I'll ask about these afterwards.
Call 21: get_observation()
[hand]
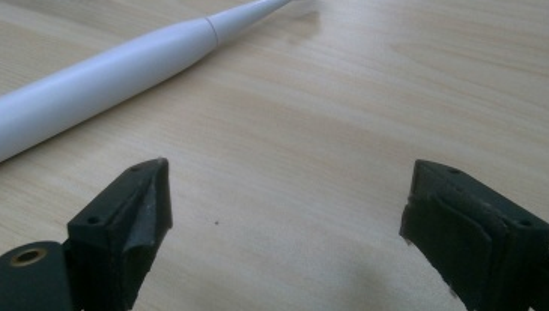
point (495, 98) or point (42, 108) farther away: Point (495, 98)
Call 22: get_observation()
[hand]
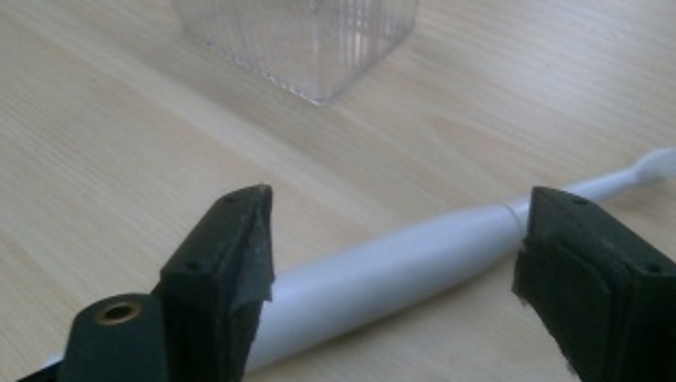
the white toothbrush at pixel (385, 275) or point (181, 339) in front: Point (181, 339)
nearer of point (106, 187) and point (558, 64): Point (106, 187)
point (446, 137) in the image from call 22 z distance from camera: 20.6 centimeters
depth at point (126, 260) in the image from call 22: 17.6 centimeters
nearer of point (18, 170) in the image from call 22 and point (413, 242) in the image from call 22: Point (413, 242) in the image from call 22
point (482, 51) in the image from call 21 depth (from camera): 19.0 centimeters
